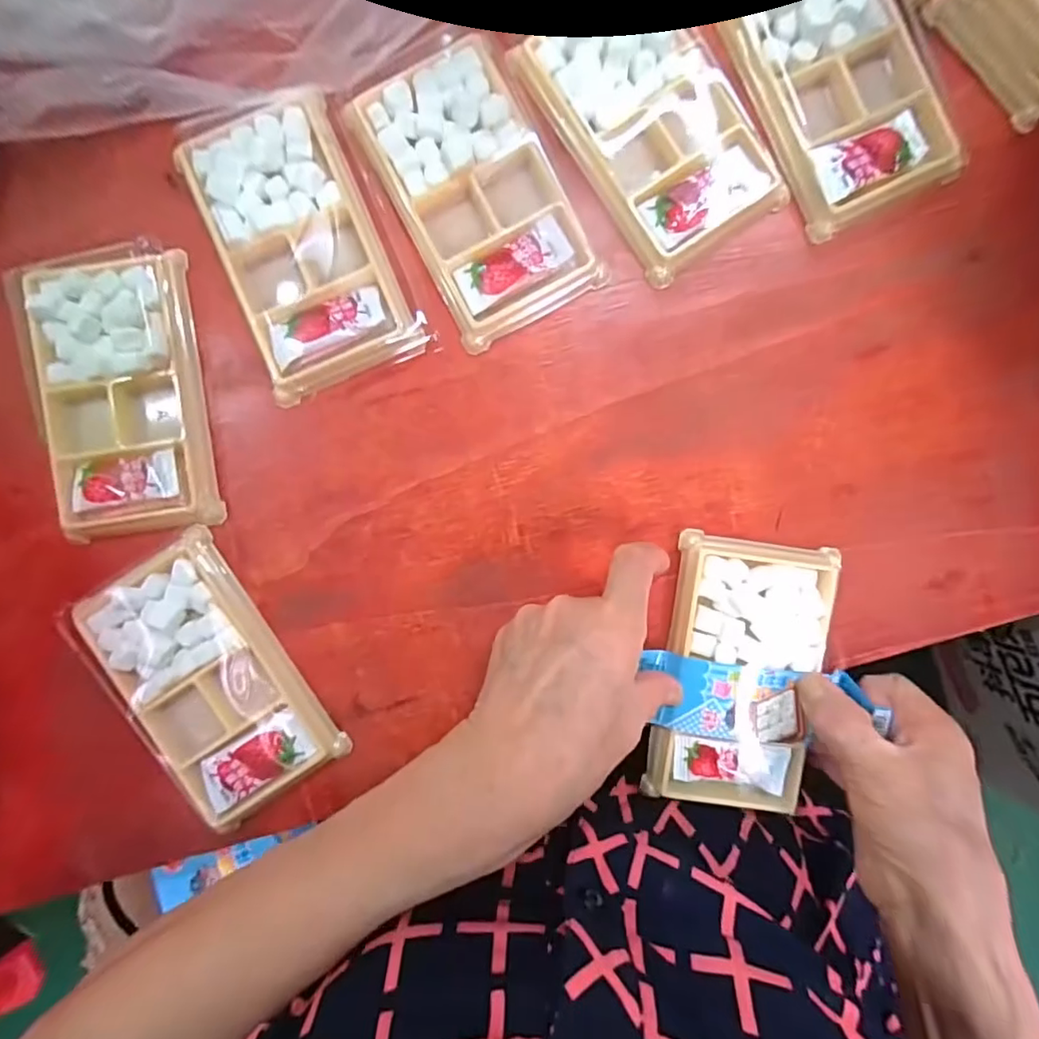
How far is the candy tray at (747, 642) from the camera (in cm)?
27.6
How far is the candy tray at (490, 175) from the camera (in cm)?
26.7
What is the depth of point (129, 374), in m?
0.259
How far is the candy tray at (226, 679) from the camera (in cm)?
27.6
